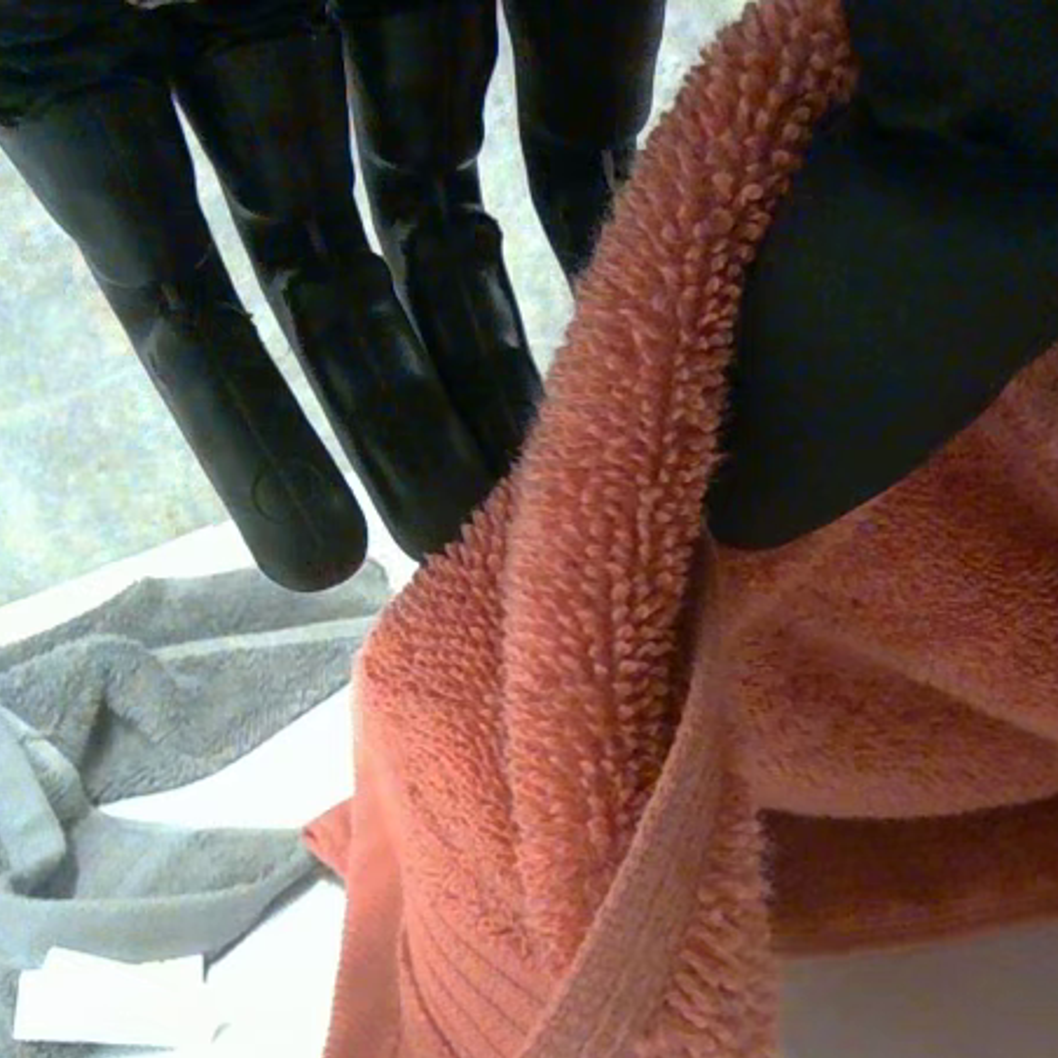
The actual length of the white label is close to 5 cm.
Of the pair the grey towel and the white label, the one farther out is the grey towel.
